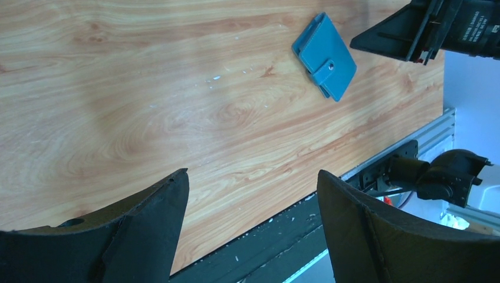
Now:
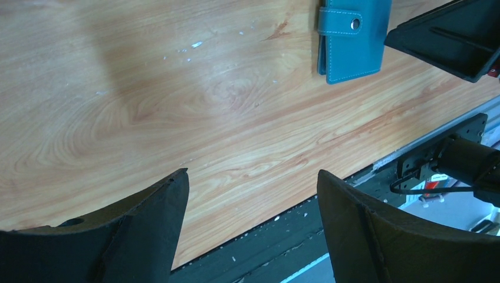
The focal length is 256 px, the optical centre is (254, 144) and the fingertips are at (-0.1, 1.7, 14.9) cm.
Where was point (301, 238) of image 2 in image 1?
[291, 241]
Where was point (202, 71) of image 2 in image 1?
[219, 96]
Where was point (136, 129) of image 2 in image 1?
[172, 134]
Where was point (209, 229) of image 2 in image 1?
[218, 226]
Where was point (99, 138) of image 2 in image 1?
[147, 140]
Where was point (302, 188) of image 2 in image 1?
[289, 193]
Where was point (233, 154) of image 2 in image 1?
[237, 160]
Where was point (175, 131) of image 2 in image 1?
[198, 138]
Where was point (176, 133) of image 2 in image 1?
[199, 140]
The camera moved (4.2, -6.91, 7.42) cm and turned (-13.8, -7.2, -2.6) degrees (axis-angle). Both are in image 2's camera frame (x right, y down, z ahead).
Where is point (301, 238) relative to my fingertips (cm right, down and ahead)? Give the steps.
In image 1: (291, 241)
Lens distortion: small
With the camera's turn undone = (291, 241) rotated by (13.8, 7.2, 2.6) degrees = (319, 179)
Disparity in y = 179 - 238 = -59 px
Pixels from centre = 179 - 144 = 35 px
Depth = (focal length * move down - pixels from centre * move ahead) / disparity = (256 * (-6.91) - 35 * 7.42) / (-59) = (-1768.96 - 259.7) / (-59) = -2028.66 / (-59) = 34.4 cm
Right of the camera ~ 6.4 cm
Down from the camera ~ 12.8 cm
From the fingertips = (right, down, depth) - fingertips = (6.4, 12.8, 34.4) - (-0.1, 1.7, 14.9) = (6.5, 11.1, 19.5) cm
Between the fingers? no
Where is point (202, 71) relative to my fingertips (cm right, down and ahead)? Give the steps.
In image 1: (219, 96)
Lens distortion: small
With the camera's turn undone = (219, 96) rotated by (13.8, 7.2, 2.6) degrees = (254, 28)
Disparity in x = 254 - 202 = 52 px
Pixels from centre = 254 - 254 = 0 px
Depth = (focal length * move right - pixels from centre * move ahead) / disparity = (256 * 4.2 - 0 * 7.42) / 52 = (1075.2 - 0) / 52 = 1075.2 / 52 = 20.7 cm
Right of the camera = (x - centre x) * depth / focal length = (202 - 254) * 20.7 / 256 = -4.2 cm
Down from the camera = (y - centre y) * depth / focal length = (71 - 144) * 20.7 / 256 = -5.9 cm
From the fingertips = (right, down, depth) - fingertips = (-4.2, -5.9, 20.7) - (-0.1, 1.7, 14.9) = (-4.1, -7.6, 5.8) cm
Between the fingers? no
